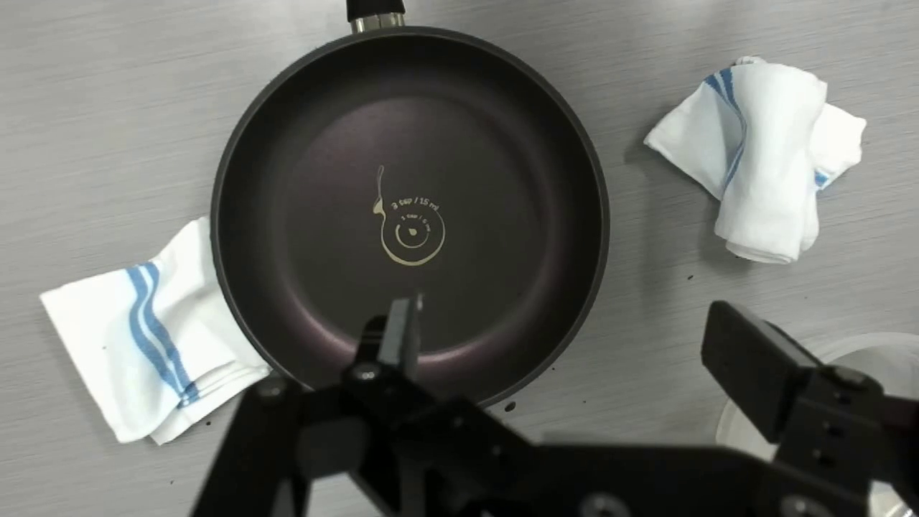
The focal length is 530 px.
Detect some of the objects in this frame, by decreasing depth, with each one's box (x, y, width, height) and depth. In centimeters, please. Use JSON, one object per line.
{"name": "clear plastic container", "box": [715, 332, 204, 185], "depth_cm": 49.6}
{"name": "white towel", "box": [40, 218, 229, 226], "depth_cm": 46.4}
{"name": "black frying pan", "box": [211, 27, 398, 376], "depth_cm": 46.0}
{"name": "white towel", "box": [645, 57, 222, 207], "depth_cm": 41.3}

